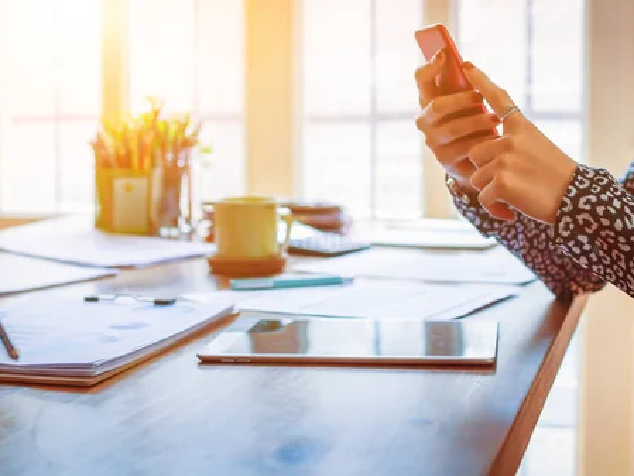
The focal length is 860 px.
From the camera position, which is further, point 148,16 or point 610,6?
point 148,16

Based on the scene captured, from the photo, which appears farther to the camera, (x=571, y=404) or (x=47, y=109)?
(x=47, y=109)

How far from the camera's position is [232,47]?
9.83 feet

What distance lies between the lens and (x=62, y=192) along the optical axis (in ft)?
11.2

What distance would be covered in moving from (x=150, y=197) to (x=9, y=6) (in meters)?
2.03

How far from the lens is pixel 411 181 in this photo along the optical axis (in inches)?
110

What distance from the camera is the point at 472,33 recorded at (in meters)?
2.67

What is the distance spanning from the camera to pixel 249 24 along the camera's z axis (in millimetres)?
2849

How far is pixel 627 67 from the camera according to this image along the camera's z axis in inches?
92.2

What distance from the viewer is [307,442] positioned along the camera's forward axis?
1.82 feet

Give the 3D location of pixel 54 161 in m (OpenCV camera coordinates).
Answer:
(-1.03, -0.30, 3.41)

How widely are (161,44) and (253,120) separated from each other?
521 mm

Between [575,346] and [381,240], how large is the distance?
106cm

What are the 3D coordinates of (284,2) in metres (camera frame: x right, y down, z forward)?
(-0.11, -0.77, 2.81)

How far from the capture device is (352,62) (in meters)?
2.83

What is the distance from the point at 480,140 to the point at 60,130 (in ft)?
8.74

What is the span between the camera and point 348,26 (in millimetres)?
2820

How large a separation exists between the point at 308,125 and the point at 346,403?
2320 mm

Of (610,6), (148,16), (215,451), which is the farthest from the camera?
(148,16)

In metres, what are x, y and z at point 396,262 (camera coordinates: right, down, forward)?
(0.14, 0.04, 1.47)

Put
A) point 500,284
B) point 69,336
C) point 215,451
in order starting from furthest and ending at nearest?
point 500,284 > point 69,336 > point 215,451

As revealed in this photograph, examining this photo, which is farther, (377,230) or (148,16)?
(148,16)

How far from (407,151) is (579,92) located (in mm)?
577
